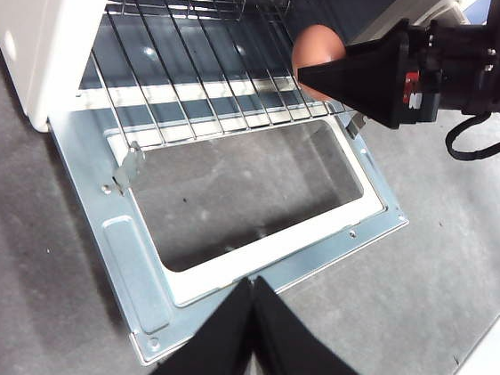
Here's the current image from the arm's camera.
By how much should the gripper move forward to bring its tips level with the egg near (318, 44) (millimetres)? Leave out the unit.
238
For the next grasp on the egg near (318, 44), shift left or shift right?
right
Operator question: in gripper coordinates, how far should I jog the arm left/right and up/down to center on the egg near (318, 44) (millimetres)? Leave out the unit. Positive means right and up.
51, 66
